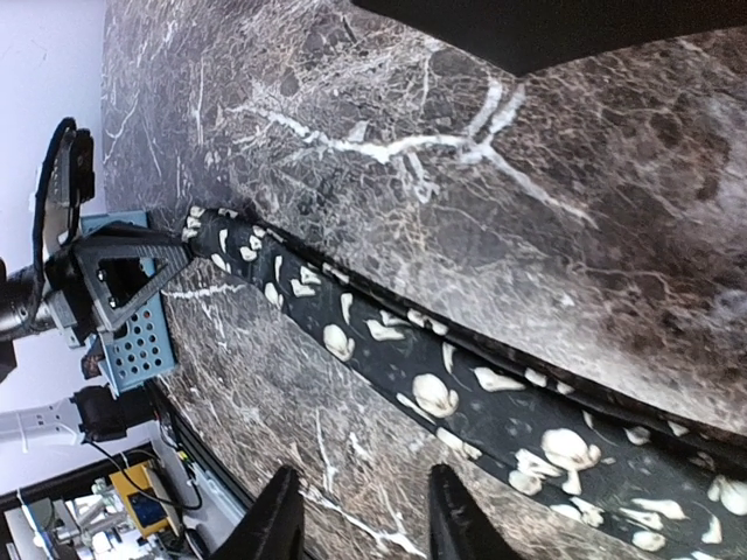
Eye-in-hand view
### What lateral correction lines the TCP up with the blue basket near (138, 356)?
25.8 cm to the left, more or less.

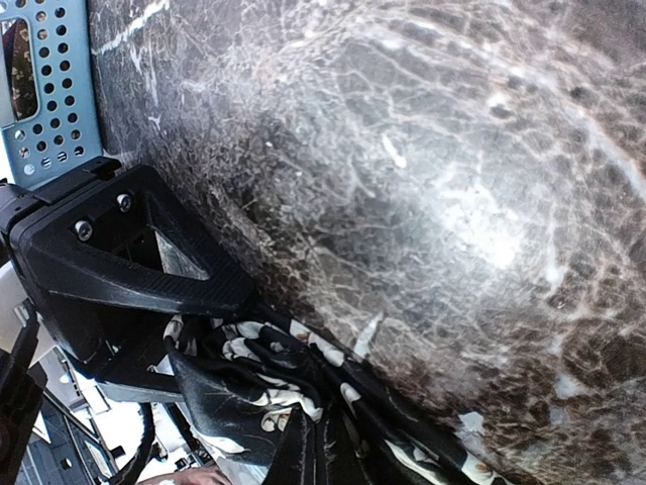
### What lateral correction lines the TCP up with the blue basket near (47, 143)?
21.5 cm to the left, more or less.

